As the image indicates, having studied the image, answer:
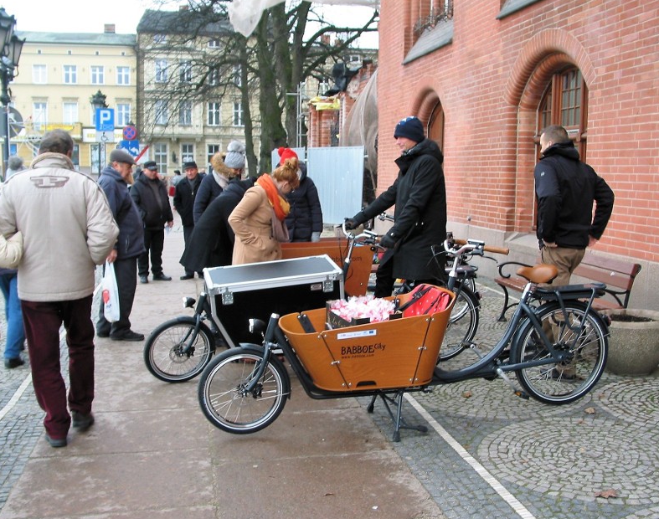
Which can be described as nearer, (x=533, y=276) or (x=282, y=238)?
(x=533, y=276)

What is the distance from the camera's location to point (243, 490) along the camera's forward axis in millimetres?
4107

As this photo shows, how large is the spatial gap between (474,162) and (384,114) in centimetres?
465

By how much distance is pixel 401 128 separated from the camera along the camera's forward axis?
6122 mm

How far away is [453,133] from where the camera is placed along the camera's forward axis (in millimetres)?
12246

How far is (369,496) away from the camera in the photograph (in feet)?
13.2

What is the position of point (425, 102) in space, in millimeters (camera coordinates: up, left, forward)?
(2843, -1743, 13950)

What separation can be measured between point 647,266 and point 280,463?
4.63 m

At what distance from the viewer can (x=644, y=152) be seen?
753 centimetres

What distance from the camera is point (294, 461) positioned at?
14.7 ft

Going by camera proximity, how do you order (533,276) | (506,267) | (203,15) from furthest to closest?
(203,15) → (506,267) → (533,276)

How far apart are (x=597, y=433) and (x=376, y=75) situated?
596 inches

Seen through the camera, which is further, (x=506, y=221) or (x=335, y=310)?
(x=506, y=221)

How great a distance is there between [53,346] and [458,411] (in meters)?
2.71

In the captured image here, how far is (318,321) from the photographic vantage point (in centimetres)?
507

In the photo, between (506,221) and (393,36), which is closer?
(506,221)

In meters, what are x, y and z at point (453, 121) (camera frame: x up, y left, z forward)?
(2.19, -1.97, 12.25)

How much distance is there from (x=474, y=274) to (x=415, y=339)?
2.56 m

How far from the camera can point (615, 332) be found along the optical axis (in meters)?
5.88

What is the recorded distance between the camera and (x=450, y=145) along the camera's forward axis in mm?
12371

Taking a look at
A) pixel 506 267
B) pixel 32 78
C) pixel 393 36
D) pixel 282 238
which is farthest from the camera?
pixel 32 78

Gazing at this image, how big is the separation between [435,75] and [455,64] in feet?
2.75

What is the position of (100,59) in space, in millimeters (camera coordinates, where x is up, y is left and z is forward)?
(20273, 23207, 77853)
